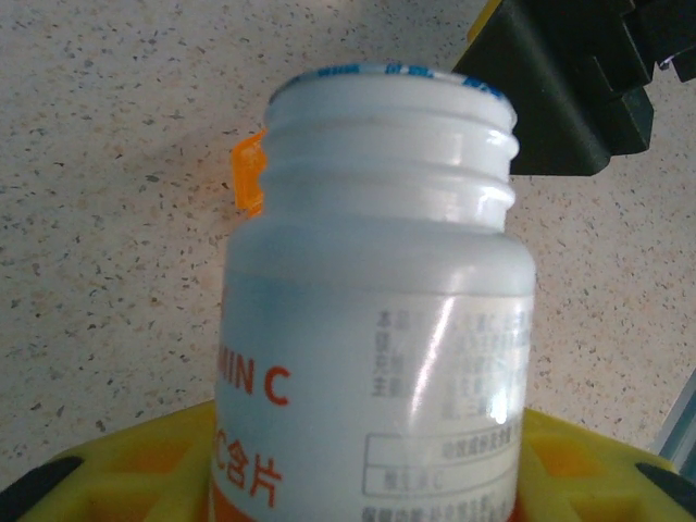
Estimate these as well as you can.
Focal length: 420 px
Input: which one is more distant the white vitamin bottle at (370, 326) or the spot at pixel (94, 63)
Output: the spot at pixel (94, 63)
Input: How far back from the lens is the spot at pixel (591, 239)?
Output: 0.240 m, roughly.
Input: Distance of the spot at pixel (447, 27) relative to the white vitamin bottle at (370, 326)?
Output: Looks like 0.253 m.
